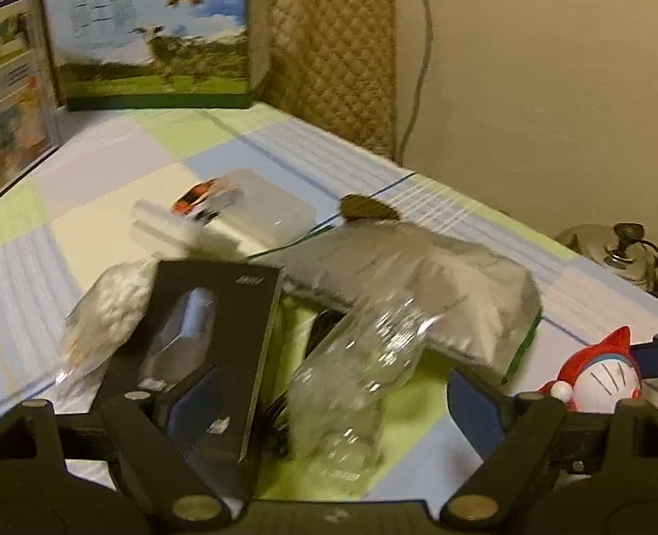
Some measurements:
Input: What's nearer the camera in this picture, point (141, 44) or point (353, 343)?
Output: Point (353, 343)
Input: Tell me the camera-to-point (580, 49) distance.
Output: 66.7 cm
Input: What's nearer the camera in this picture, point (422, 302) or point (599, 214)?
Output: Point (422, 302)
